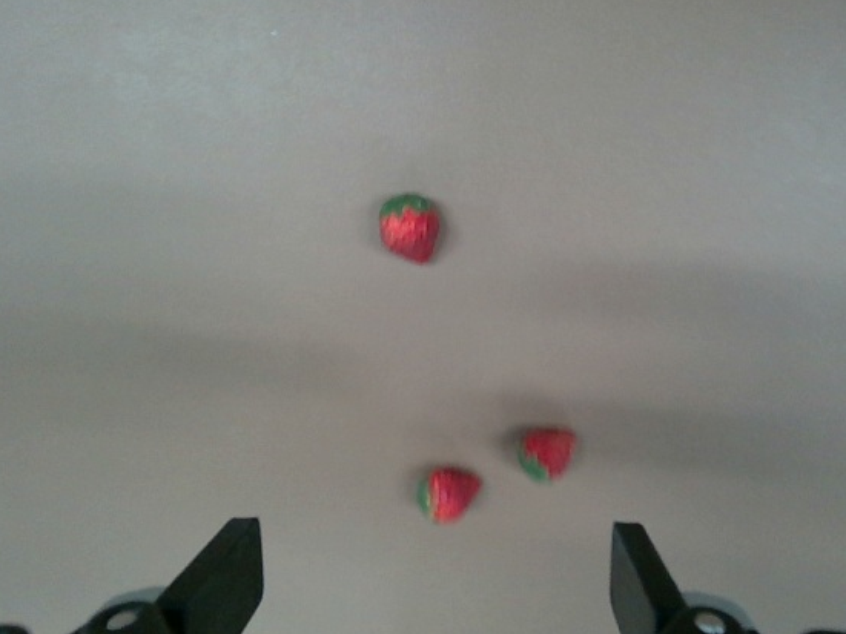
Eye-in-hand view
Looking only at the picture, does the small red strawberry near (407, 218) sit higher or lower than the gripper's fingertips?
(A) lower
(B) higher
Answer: (B)
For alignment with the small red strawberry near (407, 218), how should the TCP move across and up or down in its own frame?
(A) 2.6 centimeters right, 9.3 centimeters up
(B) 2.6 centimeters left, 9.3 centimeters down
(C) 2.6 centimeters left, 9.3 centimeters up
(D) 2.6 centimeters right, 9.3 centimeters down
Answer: (C)
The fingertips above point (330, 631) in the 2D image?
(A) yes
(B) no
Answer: (A)
